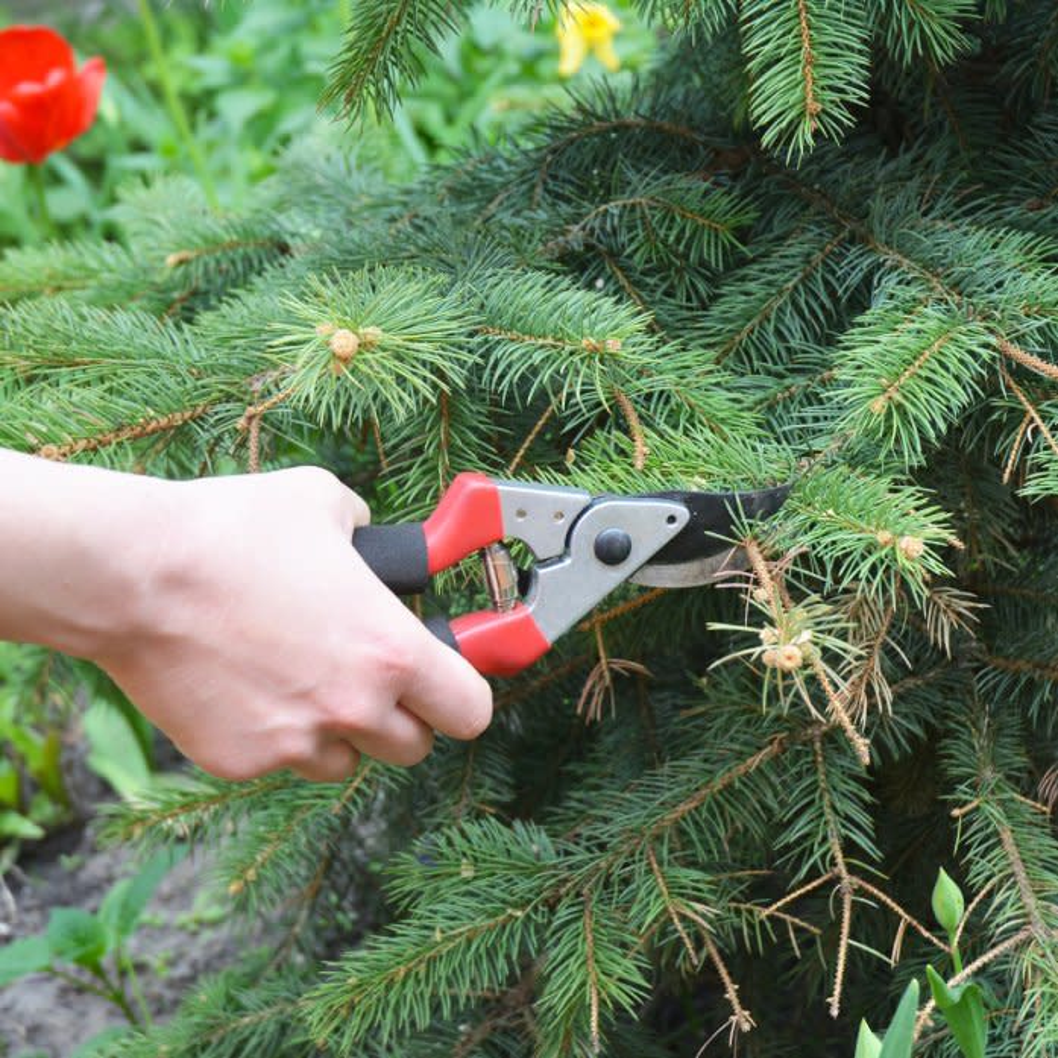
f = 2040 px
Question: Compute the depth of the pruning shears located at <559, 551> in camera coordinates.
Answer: 24.4 inches

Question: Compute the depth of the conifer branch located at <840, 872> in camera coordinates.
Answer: 24.4 inches

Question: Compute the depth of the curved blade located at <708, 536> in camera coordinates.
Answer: 24.5 inches

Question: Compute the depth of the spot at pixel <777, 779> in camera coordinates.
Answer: 26.4 inches

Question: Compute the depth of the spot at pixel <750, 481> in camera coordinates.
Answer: 24.3 inches

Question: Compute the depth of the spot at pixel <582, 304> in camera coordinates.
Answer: 25.2 inches

